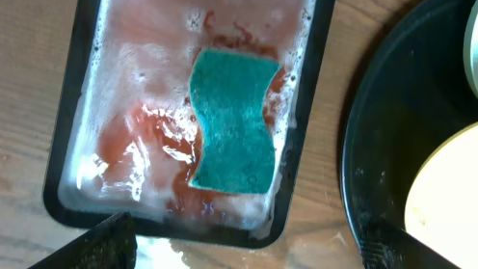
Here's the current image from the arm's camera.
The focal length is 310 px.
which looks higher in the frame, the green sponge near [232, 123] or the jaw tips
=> the green sponge near [232, 123]
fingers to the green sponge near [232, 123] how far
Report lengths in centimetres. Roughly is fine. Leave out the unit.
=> 18
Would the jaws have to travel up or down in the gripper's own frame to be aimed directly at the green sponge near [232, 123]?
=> down
